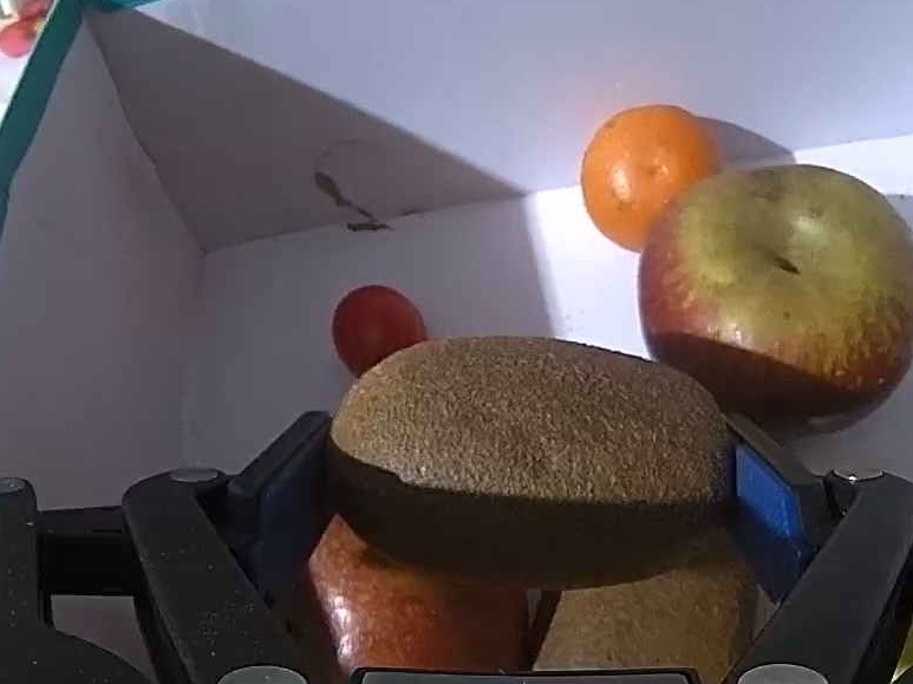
(1) A person faces the camera. To push the kiwi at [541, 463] toward the small red tomato at [377, 320], which way should they slide it, their left or right?
Solution: right
(2) After releasing the apple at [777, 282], which way in the camera image should the wrist move to get to the small red tomato at [377, 320], left or right?
Solution: left
(3) One statement says the apple is right of the image centre; another says it is left. Which should be rejected, the first or the second?
Solution: the second
(4) Imagine walking toward the camera from a point far beyond both objects along its line of sight. Which would you reach second, the kiwi or the apple?
Solution: the kiwi
